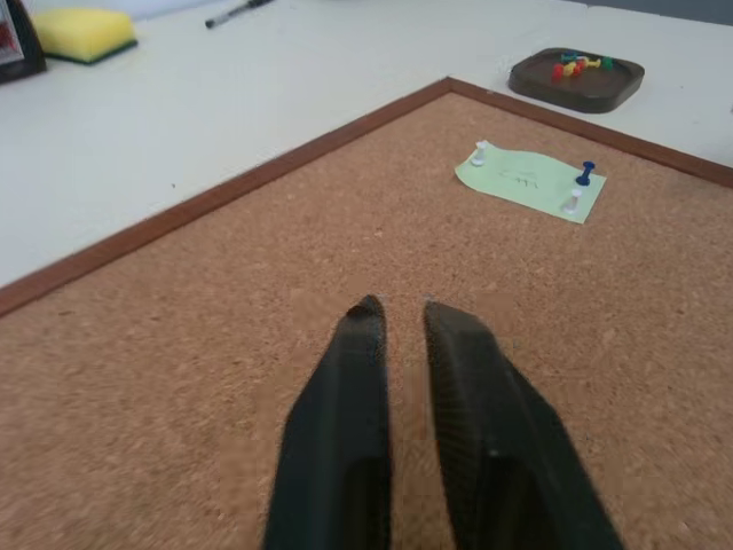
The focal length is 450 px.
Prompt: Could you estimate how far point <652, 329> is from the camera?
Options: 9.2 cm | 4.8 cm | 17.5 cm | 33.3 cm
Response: 17.5 cm

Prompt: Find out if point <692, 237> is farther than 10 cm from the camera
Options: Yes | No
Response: Yes

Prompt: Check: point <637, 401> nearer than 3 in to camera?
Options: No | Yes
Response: No

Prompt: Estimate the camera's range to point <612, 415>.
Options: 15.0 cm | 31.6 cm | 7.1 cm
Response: 15.0 cm

